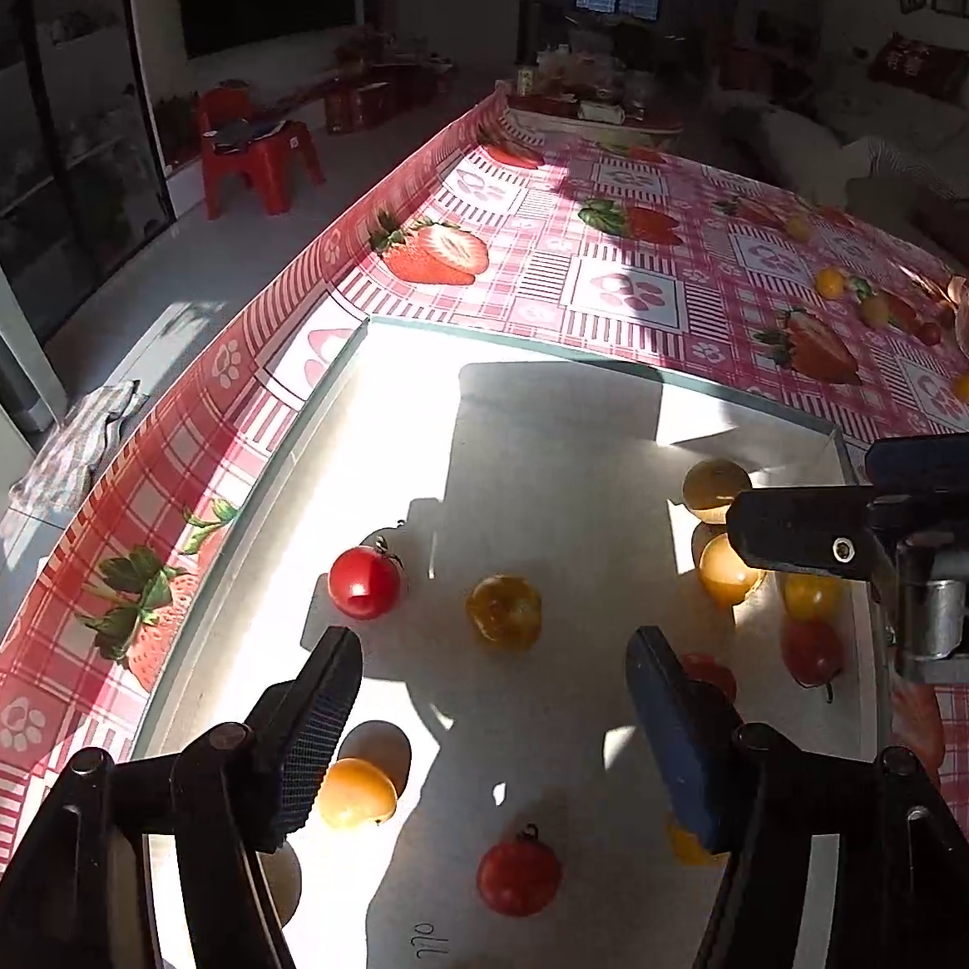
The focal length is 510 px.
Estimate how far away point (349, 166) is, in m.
1.876
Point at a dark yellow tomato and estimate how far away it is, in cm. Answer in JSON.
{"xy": [503, 610], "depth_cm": 14.7}
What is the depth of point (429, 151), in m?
0.303
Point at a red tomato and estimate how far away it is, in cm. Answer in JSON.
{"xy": [364, 580], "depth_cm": 15.1}
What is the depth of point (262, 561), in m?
0.158
